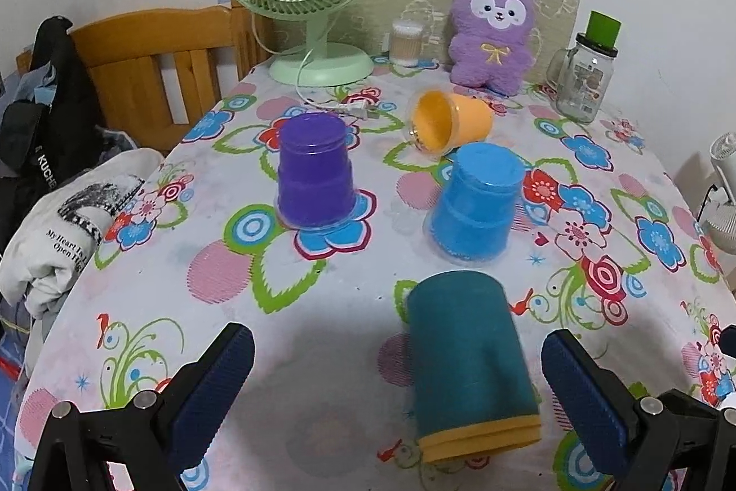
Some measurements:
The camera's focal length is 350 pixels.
Left/right direction to push the purple plush toy to the purple cup at x=314, y=178: left.
Sliding the small container at x=407, y=43 over to the blue cup at x=474, y=200 would move it in the image in this vertical direction: down.
The horizontal direction the purple cup at x=314, y=178 must move in the image to reach the blue cup at x=474, y=200 is right.
the purple cup at x=314, y=178 is the destination; in depth from the camera, the small container at x=407, y=43 goes closer
the depth move for the small container at x=407, y=43 to reach the blue cup at x=474, y=200, relative to the camera, is closer
For the purple plush toy versus the purple cup at x=314, y=178 in the camera frame, the vertical direction is up.
the depth move for the purple cup at x=314, y=178 to reach the purple plush toy, relative to the camera, is farther
